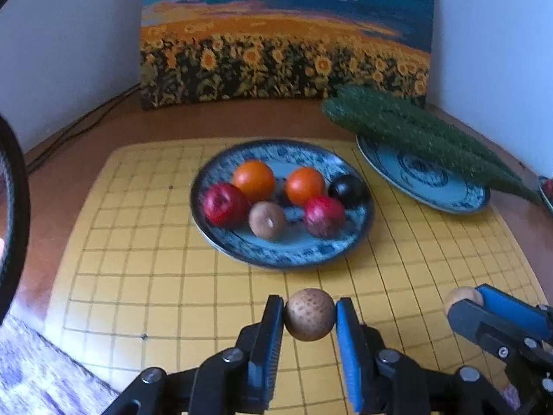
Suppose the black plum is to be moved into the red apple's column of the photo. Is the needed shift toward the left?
yes
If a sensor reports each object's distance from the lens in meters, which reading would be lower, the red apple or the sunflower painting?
the red apple
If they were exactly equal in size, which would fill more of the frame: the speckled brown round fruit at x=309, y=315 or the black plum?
the speckled brown round fruit
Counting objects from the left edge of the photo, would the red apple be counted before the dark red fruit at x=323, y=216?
yes
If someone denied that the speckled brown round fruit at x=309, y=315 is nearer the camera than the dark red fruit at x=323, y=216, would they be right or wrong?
wrong
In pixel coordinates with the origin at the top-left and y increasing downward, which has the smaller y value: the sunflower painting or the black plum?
the sunflower painting
